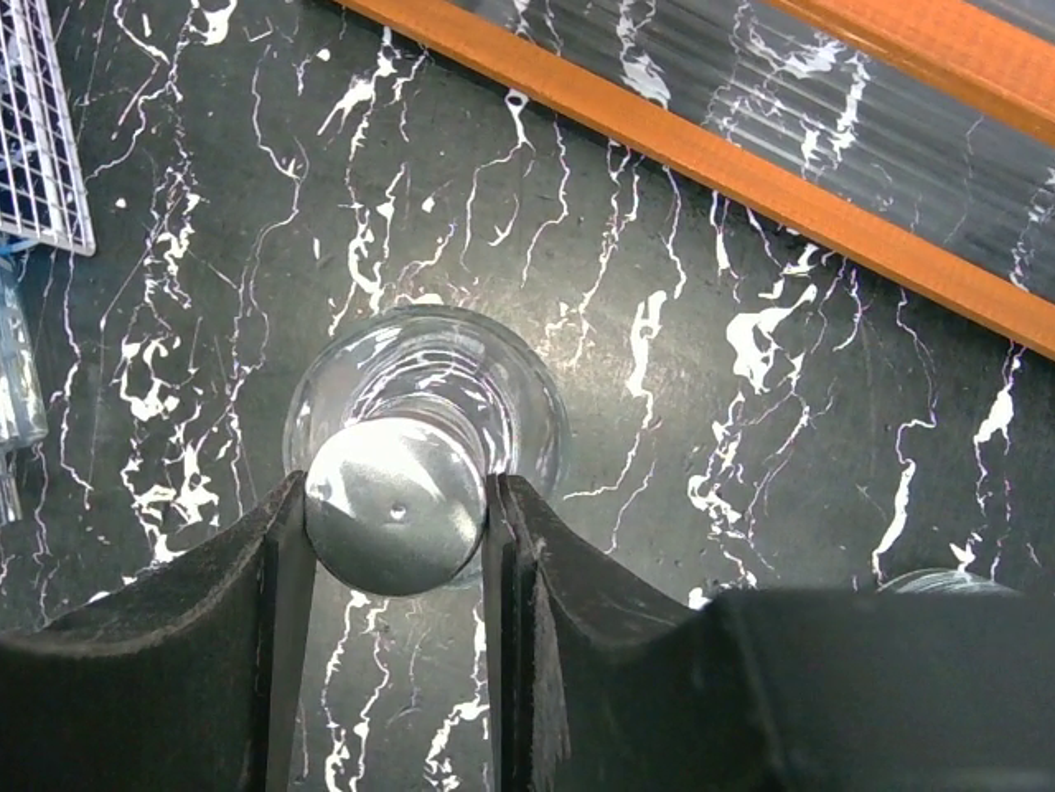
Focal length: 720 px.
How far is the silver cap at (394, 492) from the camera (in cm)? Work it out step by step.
Actual size ≈ 3.2 cm
Edges: (394, 418), (394, 594)
Apparent size = 594 - 418 = 176 px
Depth = focal length × actual size / apparent size = 720 × 3.2 / 176 = 13.1 cm
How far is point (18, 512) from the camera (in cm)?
33.0
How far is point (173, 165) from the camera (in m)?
0.36
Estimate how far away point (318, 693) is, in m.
0.37
